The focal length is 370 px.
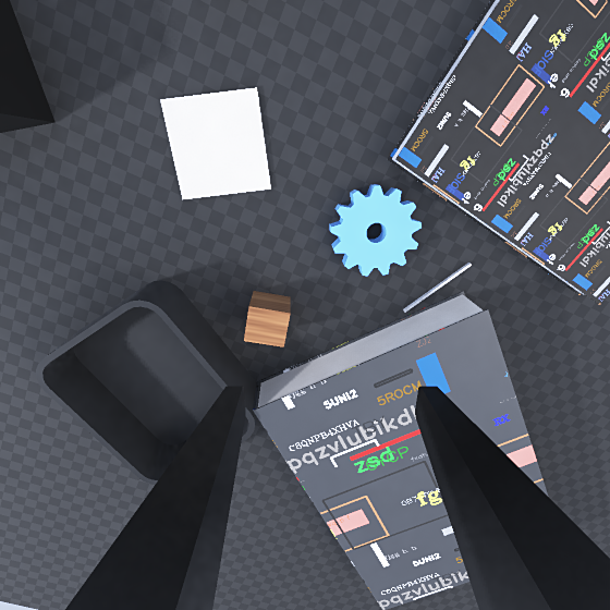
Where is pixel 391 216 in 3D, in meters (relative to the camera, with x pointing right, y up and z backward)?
(0.054, 0.055, -0.231)

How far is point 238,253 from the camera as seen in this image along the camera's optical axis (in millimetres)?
248

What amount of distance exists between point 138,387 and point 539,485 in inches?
12.30

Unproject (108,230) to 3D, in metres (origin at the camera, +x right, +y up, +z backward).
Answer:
(-0.127, 0.048, -0.240)

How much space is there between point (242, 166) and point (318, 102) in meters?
0.058

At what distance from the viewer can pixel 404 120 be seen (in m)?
0.223

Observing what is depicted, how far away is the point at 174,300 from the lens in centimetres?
24.0

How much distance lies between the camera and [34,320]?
0.261 m

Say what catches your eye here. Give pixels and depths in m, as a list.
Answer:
- gear (388, 238): 0.236 m
- tile (217, 143): 0.222 m
- book (379, 442): 0.264 m
- block (268, 318): 0.234 m

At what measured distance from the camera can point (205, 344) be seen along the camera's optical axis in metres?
0.244

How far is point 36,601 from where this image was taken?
36.6cm

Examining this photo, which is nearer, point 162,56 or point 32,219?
point 162,56

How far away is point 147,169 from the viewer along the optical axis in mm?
228

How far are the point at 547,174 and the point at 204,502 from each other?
24.4 centimetres

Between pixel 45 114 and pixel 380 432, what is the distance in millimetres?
283

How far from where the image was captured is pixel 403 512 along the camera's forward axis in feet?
0.950

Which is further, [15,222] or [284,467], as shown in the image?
[284,467]
